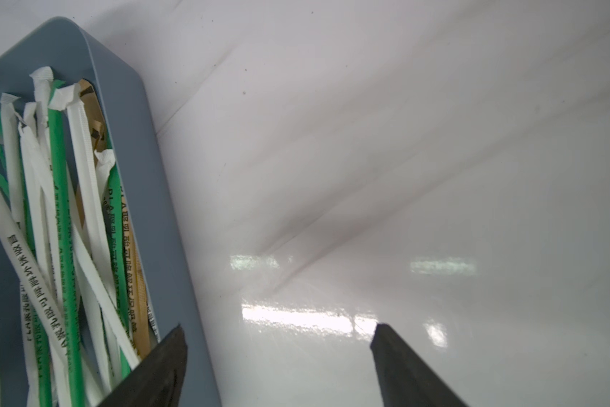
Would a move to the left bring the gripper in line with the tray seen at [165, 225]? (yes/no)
Yes.
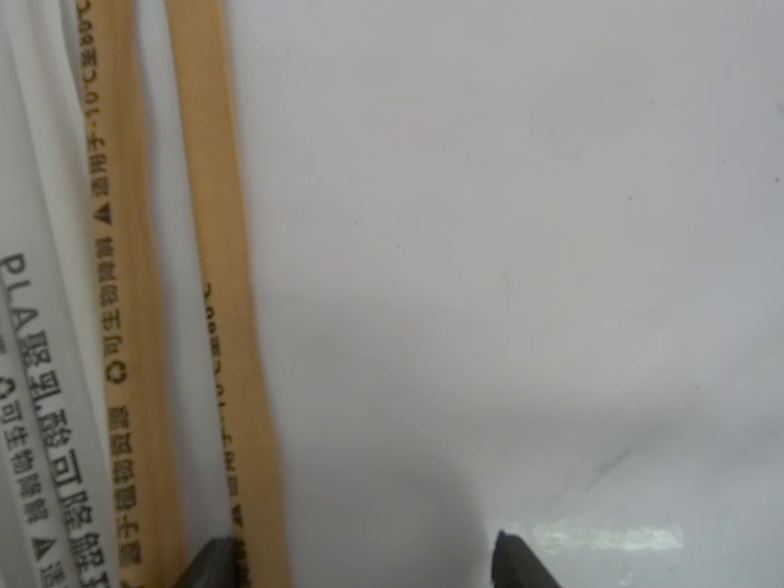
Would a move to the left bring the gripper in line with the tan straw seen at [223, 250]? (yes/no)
Yes.
